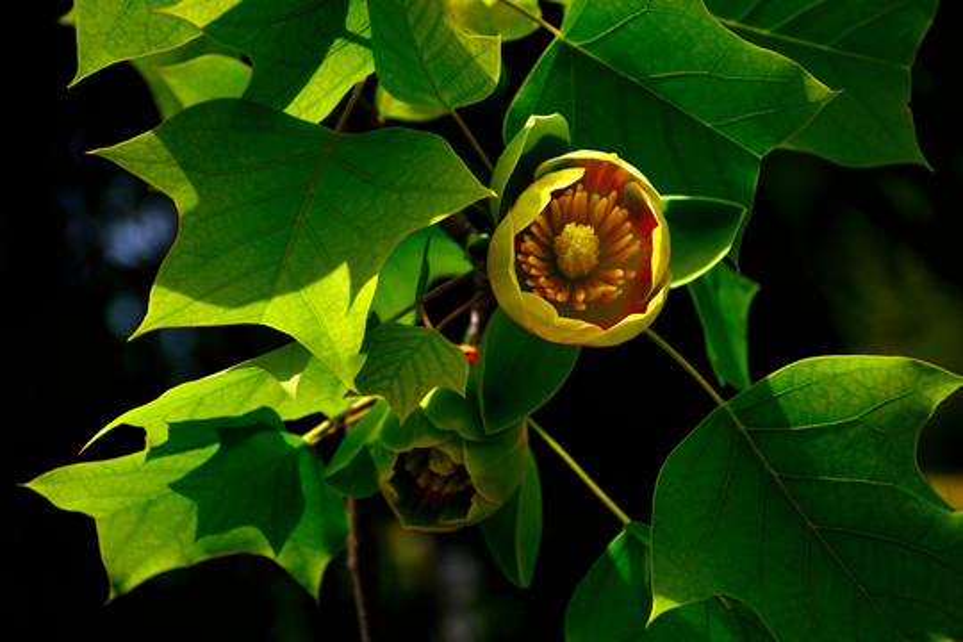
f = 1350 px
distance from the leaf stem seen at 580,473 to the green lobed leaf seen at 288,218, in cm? Around 14 cm, point to point.
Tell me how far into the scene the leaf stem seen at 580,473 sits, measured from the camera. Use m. The depth is 0.42 m.
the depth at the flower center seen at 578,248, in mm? It's about 364 mm away.
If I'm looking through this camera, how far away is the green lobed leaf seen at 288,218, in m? That's 0.33 m.
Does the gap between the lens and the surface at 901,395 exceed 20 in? No
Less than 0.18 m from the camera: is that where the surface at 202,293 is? No
